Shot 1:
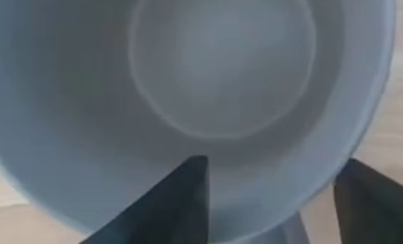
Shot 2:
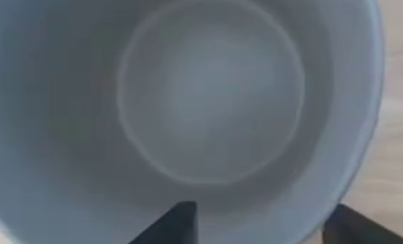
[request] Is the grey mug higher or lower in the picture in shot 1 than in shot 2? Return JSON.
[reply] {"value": "higher"}
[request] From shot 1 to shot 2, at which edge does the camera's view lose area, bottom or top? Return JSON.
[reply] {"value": "bottom"}
